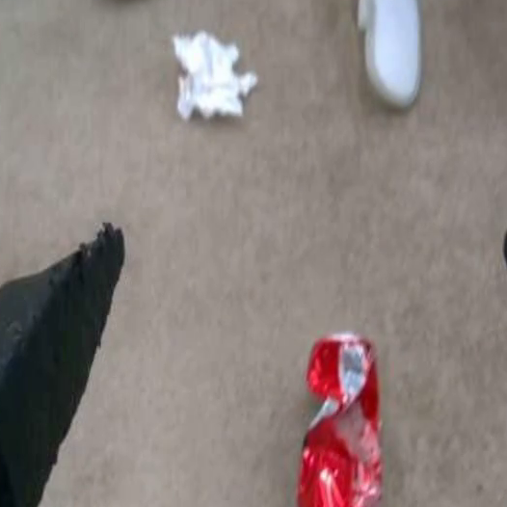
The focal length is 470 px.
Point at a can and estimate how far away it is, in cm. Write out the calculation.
Location: (341, 438)
Endpoints: (305, 433), (380, 440)
Size in pixels = sqrt((380 - 305)**2 + (440 - 433)**2) = 75 px
Physical size ~ 5.8 cm
Depth = focal length * physical size / size in pixels = 470 * 5.8 / 75 = 36.3 cm
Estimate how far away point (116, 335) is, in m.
0.454
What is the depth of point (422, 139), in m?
0.569
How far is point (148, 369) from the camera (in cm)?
43.8
